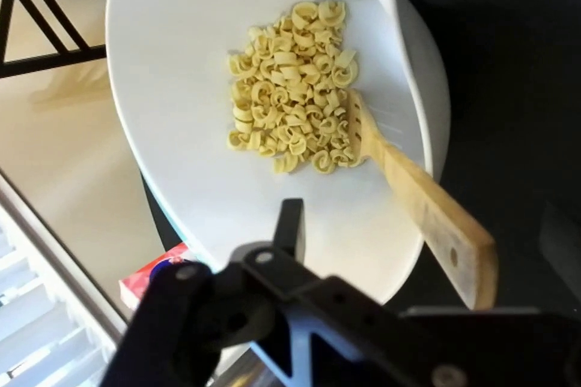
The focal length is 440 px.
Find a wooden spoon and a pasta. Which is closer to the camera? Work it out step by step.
Wooden spoon: at (462, 245), depth ≈ 14.6 cm
Pasta: at (294, 71), depth ≈ 39.7 cm
Depths: 14.6 < 39.7
Answer: wooden spoon
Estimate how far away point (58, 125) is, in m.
1.204
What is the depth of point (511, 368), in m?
0.082
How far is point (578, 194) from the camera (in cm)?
33.7
